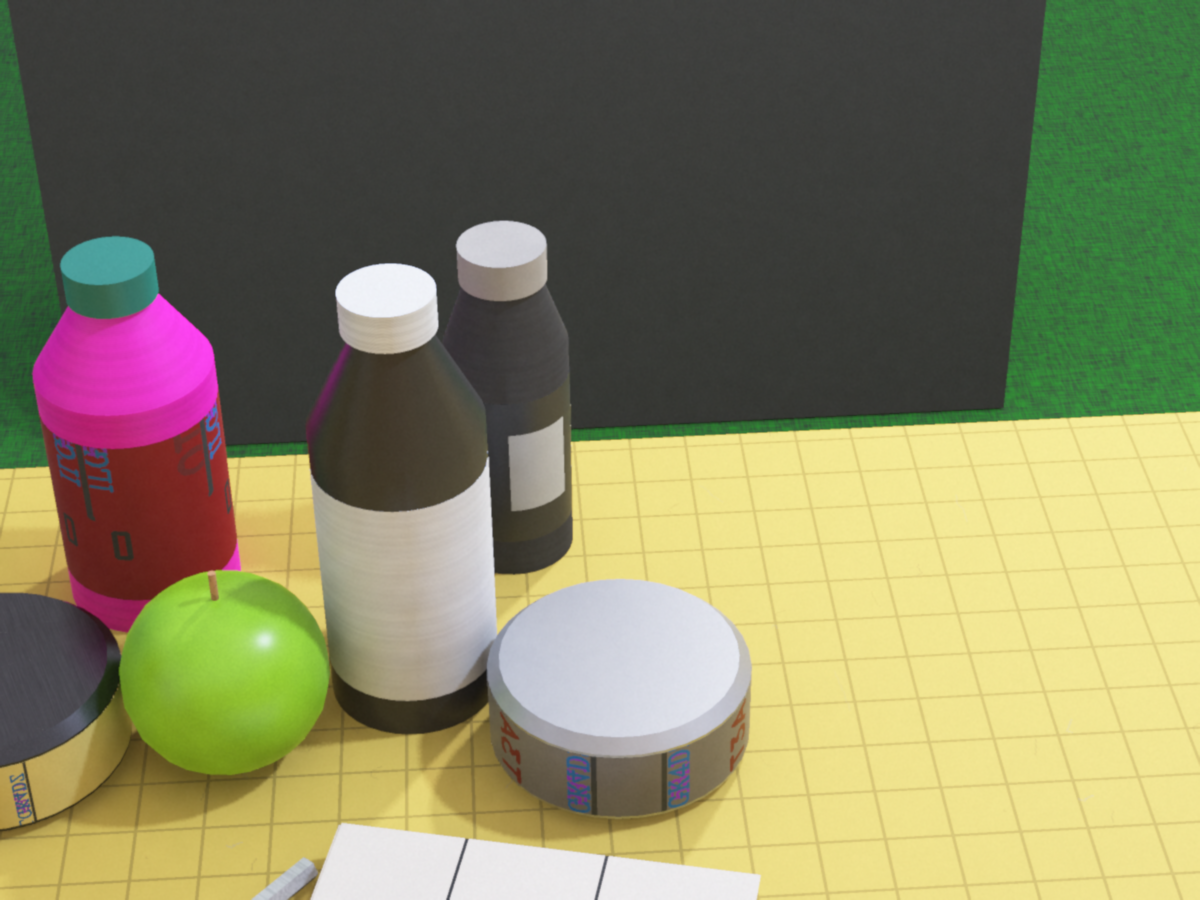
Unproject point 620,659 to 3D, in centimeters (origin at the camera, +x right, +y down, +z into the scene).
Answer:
(0.7, 6.7, 76.6)

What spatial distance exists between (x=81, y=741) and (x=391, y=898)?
115 mm

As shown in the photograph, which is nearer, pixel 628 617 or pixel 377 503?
pixel 377 503

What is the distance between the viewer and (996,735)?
0.79m

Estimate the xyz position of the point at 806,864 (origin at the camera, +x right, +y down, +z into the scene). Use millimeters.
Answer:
(64, 128, 740)

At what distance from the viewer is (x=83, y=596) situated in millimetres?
836

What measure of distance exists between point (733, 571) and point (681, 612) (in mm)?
76

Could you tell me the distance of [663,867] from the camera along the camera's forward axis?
72.1 centimetres

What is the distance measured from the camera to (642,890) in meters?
0.71

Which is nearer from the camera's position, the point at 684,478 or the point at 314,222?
the point at 684,478

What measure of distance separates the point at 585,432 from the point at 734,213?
0.27m

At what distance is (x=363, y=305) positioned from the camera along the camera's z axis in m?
0.71

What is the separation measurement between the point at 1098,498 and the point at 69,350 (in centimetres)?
37.7

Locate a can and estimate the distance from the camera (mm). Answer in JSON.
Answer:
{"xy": [619, 698], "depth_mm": 751}

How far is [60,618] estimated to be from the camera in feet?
2.58

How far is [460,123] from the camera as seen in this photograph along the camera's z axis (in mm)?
2071

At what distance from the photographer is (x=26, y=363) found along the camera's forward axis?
7.797 ft

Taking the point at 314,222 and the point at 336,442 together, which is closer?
the point at 336,442
